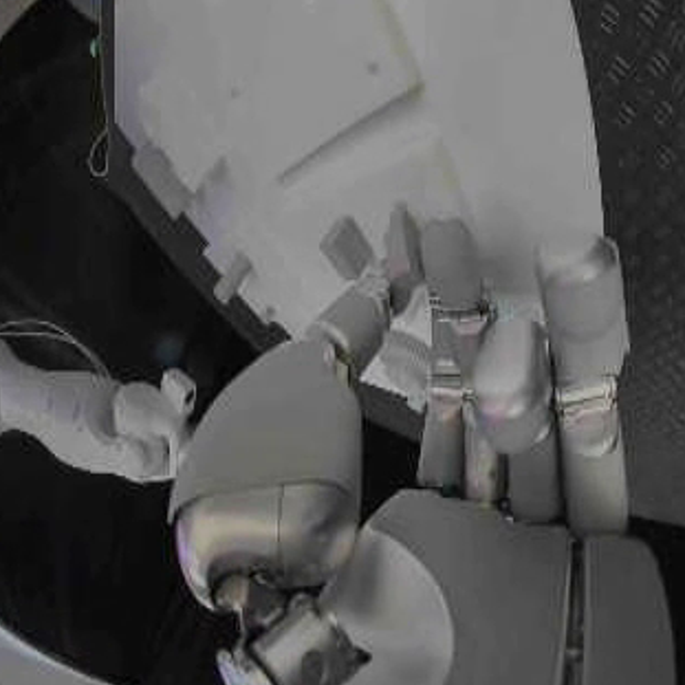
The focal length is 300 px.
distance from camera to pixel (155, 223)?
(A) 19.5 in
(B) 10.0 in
A
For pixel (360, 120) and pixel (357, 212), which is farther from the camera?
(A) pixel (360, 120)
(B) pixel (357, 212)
B
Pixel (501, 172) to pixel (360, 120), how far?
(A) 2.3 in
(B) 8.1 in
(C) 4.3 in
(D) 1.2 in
A
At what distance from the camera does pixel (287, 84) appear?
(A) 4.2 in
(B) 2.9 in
A
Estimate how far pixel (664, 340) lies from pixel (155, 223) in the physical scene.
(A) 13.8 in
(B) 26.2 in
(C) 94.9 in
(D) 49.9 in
B
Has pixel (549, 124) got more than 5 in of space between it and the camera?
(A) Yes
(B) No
B
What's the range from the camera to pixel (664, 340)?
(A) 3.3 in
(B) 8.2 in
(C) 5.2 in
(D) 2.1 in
A
